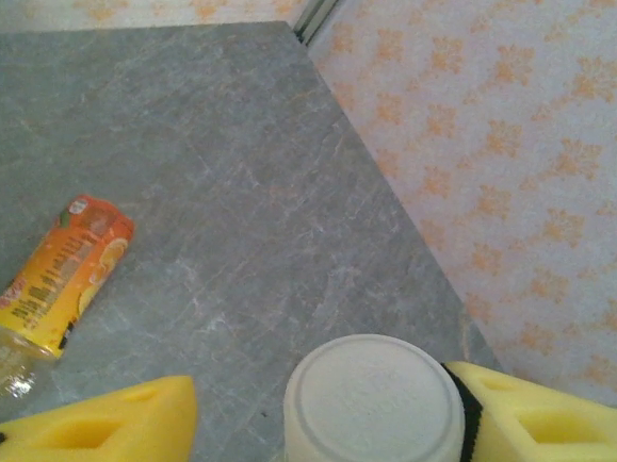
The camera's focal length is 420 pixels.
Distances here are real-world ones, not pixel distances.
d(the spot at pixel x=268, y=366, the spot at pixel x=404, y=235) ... 297 millimetres
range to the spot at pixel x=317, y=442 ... 69 millimetres
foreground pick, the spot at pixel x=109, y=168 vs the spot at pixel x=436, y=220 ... the spot at pixel x=109, y=168
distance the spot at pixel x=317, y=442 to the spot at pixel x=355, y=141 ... 615 millimetres
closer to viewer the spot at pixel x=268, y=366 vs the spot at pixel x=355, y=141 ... the spot at pixel x=268, y=366
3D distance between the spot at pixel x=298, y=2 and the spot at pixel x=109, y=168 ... 421 millimetres
